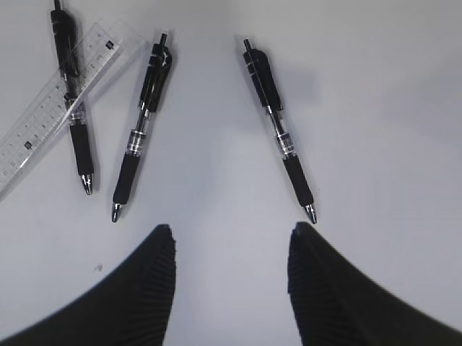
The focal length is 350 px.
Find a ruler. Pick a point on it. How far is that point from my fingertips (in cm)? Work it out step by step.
Where the fingertips would meet: pixel (228, 233), depth ≈ 12.1 cm
Ruler: pixel (98, 50), depth ≈ 25.8 cm
Forward = object depth − fingertip depth = 25.8 − 12.1 = 13.7 cm
Right of the fingertips ≈ -9.6 cm
Down from the fingertips ≈ -10.5 cm
Distance = √(forward² + right² + down²) = √(13.7² + (-9.6)² + (-10.5)²) = 19.8 cm
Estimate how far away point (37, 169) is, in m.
0.28
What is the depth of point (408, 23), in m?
0.26
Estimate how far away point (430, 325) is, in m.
0.07
